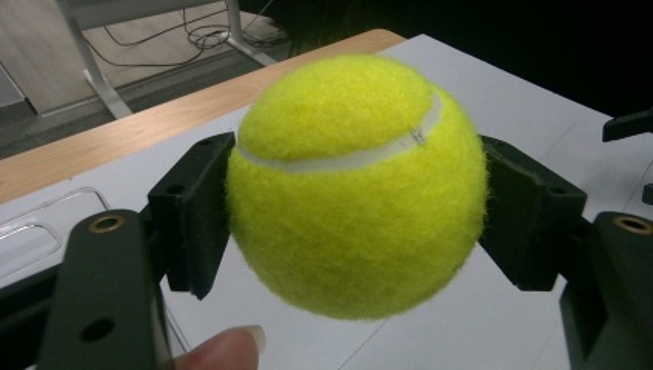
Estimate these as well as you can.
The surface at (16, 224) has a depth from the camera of 218 millimetres.
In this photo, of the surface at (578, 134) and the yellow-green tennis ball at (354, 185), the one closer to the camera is the yellow-green tennis ball at (354, 185).
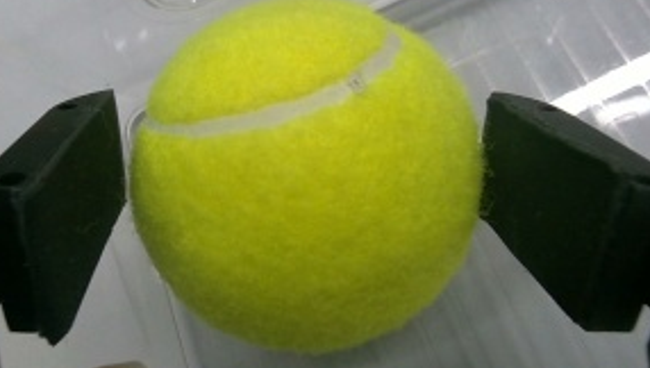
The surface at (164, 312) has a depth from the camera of 136 millimetres.
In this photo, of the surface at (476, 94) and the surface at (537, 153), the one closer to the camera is the surface at (537, 153).
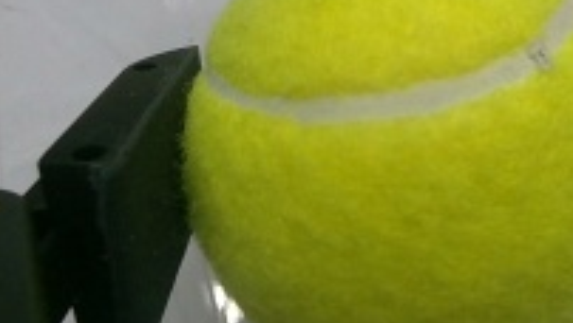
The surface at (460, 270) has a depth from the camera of 71 millimetres.
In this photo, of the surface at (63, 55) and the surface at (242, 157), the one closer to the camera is the surface at (242, 157).
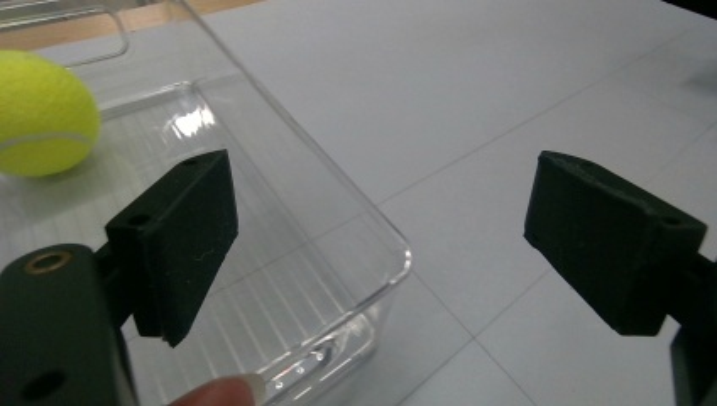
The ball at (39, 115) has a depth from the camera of 185 millimetres.
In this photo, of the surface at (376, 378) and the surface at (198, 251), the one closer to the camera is the surface at (198, 251).
